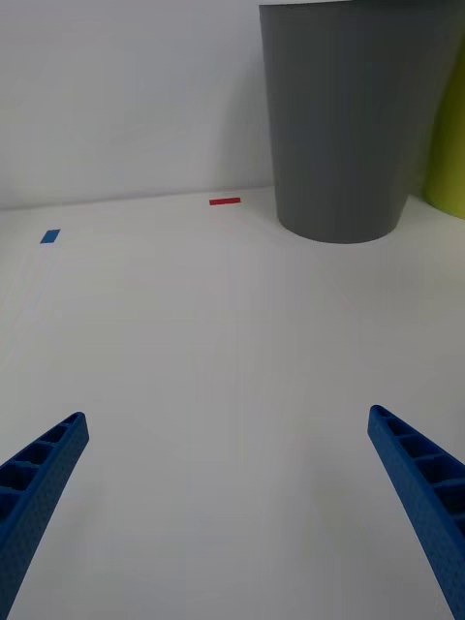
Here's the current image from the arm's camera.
Hey, which is nearer the camera, the gray bin located at (355,117) or the spot at (260,566)?
spot at (260,566)

Of the two, the spot at (103,443) and the spot at (171,127), which is closest to the camera?
spot at (103,443)

What's the distance from my viewpoint to the spot at (179,372) (mm)?
304

Based on this photo, what's the distance between the spot at (245,200) and the gray bin located at (355,117) (mm)?
236

The spot at (245,200) and the spot at (231,589): which is further from the camera?
spot at (245,200)

how far apart the spot at (171,127) and the spot at (103,443)
[mm]
447

From this vantage point, how far off is the spot at (64,286) (mm)?
411

